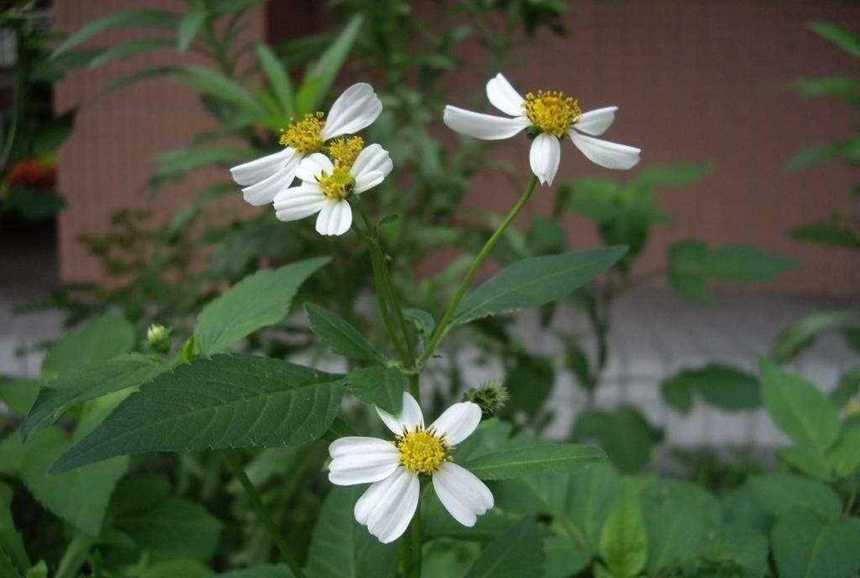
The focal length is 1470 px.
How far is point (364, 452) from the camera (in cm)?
22.7
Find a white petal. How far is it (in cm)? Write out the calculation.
Location: (482, 124)
Opposite edges: (443, 118), (527, 126)
Size in the image = √((527 − 443)² + (126 − 118)²) = 84 px
Actual size ≈ 1.4 cm
Distance from the camera = focal length × actual size / size in the image = 1470 × 1.4 / 84 = 24.5 cm
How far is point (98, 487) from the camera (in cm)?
28.2
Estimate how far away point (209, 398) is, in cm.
22.2
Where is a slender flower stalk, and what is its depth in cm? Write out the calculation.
Location: (472, 272)
Opposite edges: (417, 367), (534, 176)
Size in the image = √((534 − 417)² + (367 − 176)²) = 224 px
Actual size ≈ 3.7 cm
Distance from the camera = focal length × actual size / size in the image = 1470 × 3.7 / 224 = 24.3 cm
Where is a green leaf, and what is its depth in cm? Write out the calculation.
Location: (215, 410)
Opposite edges: (58, 459), (339, 387)
Size in the image = √((339 − 58)² + (459 − 387)²) = 290 px
Actual size ≈ 4.4 cm
Distance from the camera = focal length × actual size / size in the image = 1470 × 4.4 / 290 = 22.3 cm
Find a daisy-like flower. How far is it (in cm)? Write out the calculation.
Location: (545, 127)
Opposite edges: (447, 105), (640, 151)
Size in the image = √((640 − 447)² + (151 − 105)²) = 198 px
Actual size ≈ 3.3 cm
Distance from the camera = focal length × actual size / size in the image = 1470 × 3.3 / 198 = 24.5 cm
